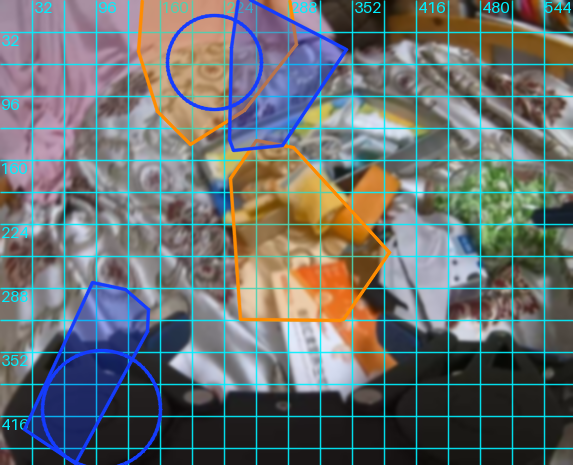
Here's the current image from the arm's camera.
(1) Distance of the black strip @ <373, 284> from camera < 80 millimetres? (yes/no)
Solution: no
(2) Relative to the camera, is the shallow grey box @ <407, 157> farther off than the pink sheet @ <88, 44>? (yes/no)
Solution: no
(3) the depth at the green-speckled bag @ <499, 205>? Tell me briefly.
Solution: 228 millimetres.
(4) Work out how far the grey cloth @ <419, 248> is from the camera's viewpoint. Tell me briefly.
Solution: 238 millimetres, roughly.
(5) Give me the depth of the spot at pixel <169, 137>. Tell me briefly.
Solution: Somewhere near 467 millimetres.
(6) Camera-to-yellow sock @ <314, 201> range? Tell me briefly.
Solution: Depth: 274 millimetres.
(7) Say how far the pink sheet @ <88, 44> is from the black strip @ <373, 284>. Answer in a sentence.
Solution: It's about 1046 millimetres.
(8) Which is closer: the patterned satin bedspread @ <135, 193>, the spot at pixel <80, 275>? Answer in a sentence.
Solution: It looks like the spot at pixel <80, 275> is nearer.
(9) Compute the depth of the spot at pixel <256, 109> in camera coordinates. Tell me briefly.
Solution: Approximately 535 millimetres.
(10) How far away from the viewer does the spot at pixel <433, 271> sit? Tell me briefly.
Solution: 221 millimetres from the camera.
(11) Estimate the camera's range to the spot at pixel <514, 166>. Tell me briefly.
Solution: About 253 millimetres.
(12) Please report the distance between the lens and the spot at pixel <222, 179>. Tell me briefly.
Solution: 427 millimetres.
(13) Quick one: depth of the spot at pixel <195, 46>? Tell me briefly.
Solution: About 585 millimetres from the camera.
